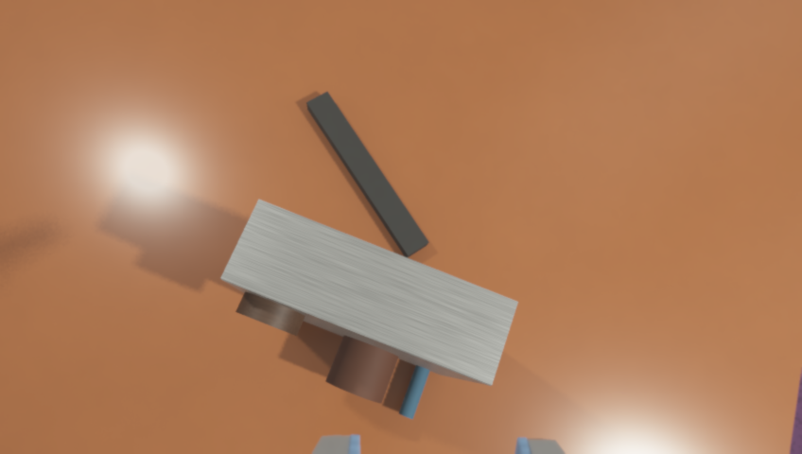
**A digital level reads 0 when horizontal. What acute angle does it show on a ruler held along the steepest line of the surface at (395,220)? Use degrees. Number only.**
0

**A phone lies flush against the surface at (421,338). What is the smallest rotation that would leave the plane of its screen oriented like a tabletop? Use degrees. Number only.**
0

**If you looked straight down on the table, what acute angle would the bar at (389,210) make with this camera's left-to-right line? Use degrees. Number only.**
57

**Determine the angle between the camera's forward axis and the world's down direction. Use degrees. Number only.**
15

